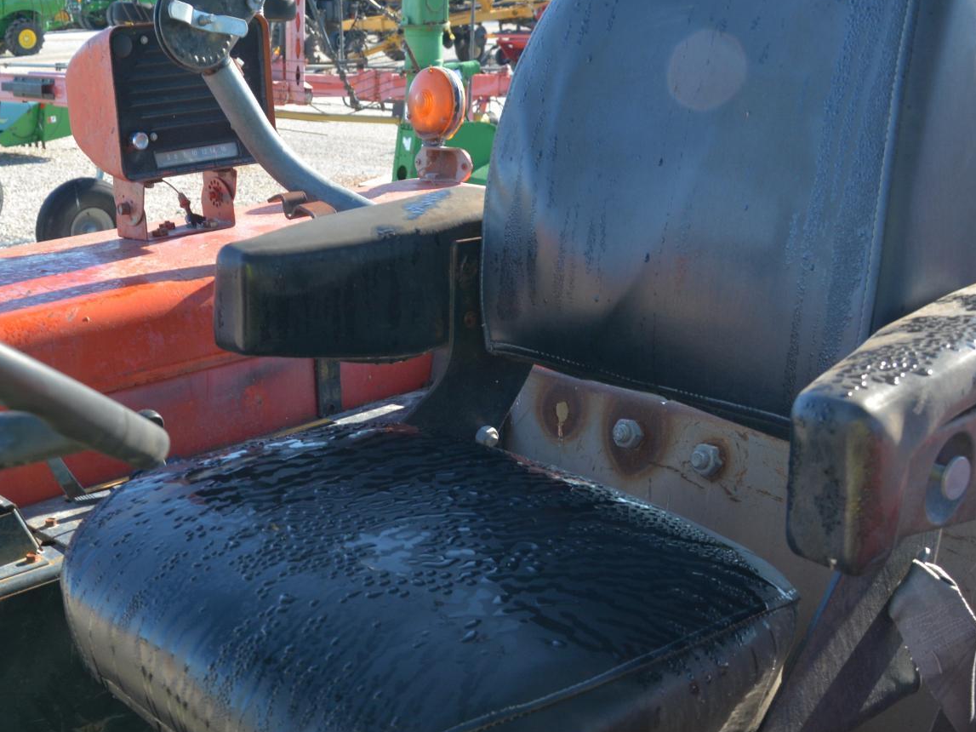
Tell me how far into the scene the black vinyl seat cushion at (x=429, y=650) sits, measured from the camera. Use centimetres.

approximately 112.5 cm

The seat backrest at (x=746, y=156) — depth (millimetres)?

approximately 1386 mm

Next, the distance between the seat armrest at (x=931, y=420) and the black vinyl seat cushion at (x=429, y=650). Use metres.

approximately 0.362 m

